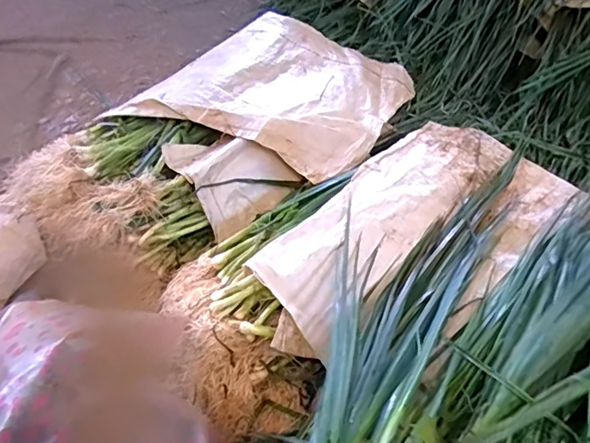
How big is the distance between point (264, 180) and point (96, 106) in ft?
1.59

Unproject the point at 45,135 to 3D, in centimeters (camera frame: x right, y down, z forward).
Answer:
(-56.3, -19.4, 107.9)

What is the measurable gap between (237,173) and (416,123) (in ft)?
1.51

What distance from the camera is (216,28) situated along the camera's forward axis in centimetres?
137.5

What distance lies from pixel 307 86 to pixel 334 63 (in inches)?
5.40

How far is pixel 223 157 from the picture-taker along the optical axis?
2.910 feet

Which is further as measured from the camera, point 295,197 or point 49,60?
point 49,60

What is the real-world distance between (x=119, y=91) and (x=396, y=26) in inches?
29.07

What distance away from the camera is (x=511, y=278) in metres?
0.69

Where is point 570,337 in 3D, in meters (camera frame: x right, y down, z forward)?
(0.305, 0.129, 0.534)

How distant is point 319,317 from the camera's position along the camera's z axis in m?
0.65

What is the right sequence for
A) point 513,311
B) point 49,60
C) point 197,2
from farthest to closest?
1. point 197,2
2. point 49,60
3. point 513,311

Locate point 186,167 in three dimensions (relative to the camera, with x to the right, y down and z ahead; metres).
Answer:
(-0.204, -0.101, 0.899)

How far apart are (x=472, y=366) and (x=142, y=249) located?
0.56 m

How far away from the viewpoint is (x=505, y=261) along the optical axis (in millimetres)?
746

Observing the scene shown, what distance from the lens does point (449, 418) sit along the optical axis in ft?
1.80

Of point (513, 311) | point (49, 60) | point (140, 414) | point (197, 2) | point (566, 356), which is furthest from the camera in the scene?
point (197, 2)

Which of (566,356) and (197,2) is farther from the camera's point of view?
(197,2)

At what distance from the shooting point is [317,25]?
4.448 ft

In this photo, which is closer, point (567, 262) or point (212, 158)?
point (567, 262)

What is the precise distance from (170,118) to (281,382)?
0.57 m

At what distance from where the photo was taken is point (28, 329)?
1.534 ft

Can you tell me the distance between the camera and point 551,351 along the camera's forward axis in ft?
1.72
